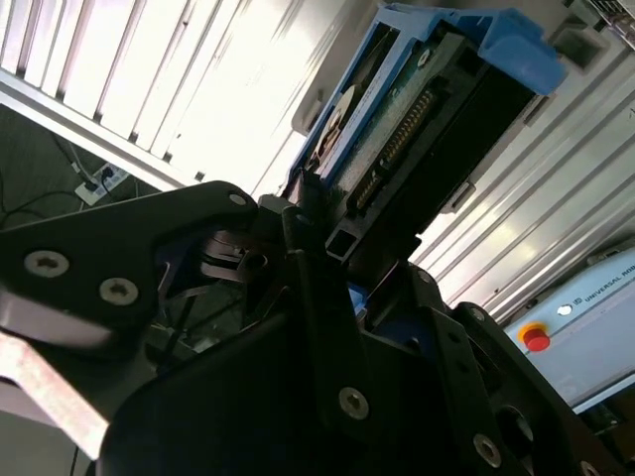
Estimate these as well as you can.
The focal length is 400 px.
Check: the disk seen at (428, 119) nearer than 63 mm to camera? no
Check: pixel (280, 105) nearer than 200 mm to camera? no
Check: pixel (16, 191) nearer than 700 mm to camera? no
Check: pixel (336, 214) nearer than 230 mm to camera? yes
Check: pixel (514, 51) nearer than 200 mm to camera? yes
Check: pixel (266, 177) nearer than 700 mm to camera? yes
